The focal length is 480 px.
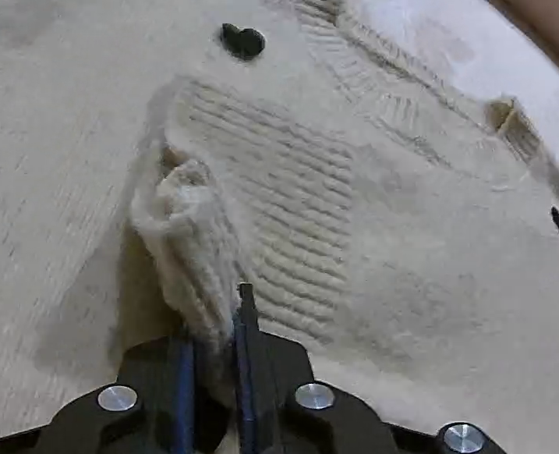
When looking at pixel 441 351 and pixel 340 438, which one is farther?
pixel 441 351

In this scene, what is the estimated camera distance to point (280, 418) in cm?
8.2

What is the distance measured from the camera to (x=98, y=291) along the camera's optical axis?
0.11 metres

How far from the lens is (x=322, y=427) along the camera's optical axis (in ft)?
0.25

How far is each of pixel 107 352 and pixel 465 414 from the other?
0.12 metres

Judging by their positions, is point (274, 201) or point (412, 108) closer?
point (274, 201)

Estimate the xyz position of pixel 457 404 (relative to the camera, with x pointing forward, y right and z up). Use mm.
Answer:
(150, 62, -61)

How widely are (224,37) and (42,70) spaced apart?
7.5 cm

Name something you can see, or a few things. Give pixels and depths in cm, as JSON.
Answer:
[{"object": "black heart", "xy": [243, 40], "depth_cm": 17.9}]

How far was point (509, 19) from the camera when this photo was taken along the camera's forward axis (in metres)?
0.51

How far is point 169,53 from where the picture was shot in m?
0.15

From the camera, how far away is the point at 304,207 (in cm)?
15.1

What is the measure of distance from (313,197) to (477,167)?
4.97 inches

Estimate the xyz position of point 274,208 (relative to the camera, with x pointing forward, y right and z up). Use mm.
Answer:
(144, -2, 5)

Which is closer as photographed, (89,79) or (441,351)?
(89,79)

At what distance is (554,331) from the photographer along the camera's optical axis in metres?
0.20

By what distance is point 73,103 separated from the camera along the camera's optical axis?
127mm

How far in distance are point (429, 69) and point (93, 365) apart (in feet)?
0.86
